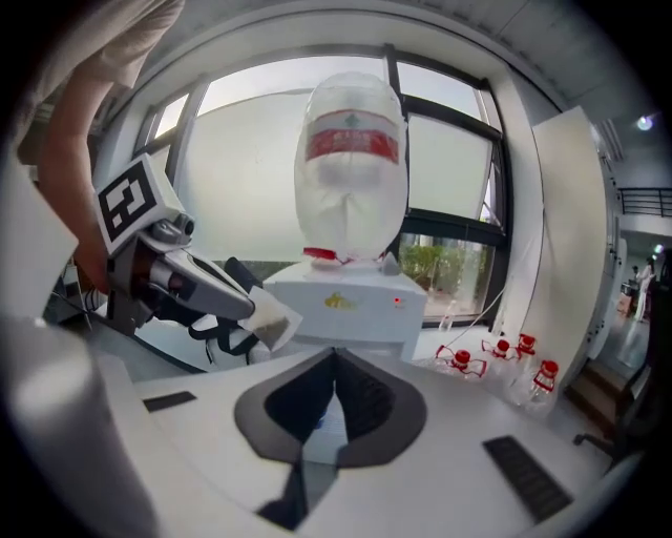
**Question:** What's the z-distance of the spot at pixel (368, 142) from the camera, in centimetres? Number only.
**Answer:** 23.5

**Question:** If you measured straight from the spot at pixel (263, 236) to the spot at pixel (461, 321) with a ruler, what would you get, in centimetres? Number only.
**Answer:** 149.5

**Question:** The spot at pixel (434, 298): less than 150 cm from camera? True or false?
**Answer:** True.

